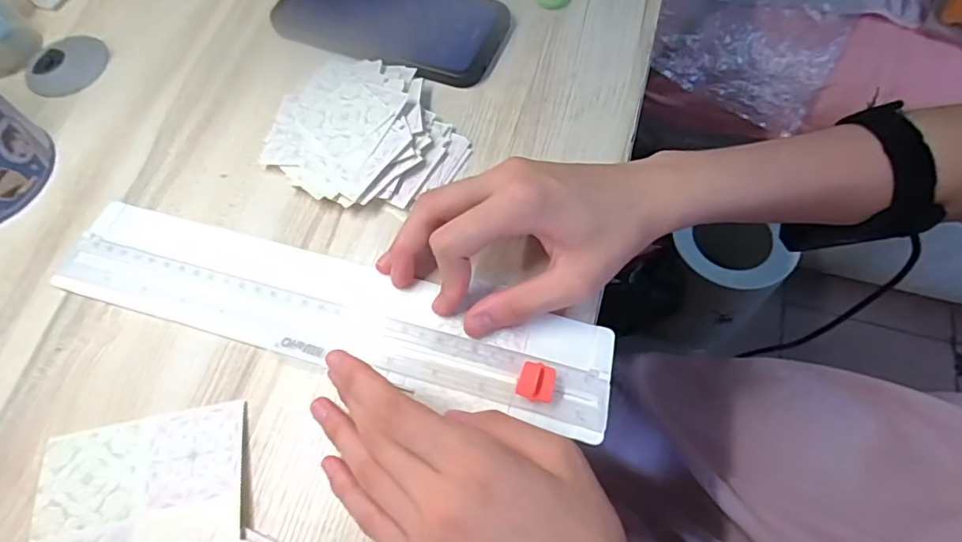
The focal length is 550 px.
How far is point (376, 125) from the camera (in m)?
0.342
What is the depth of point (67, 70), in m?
0.405
